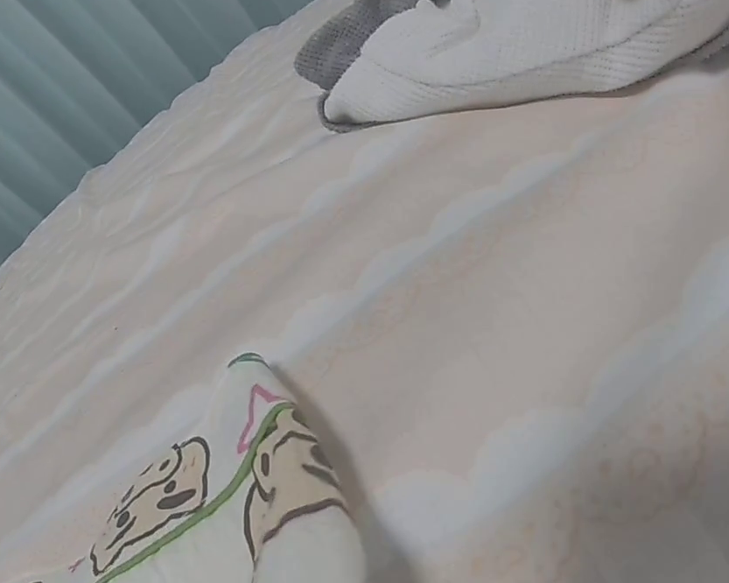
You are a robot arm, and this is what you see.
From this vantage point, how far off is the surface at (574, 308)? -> The depth is 11 centimeters.
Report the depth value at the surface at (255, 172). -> It's roughly 27 centimeters from the lens.
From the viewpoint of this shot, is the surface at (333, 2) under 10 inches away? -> No
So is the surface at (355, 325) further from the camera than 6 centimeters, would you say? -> Yes
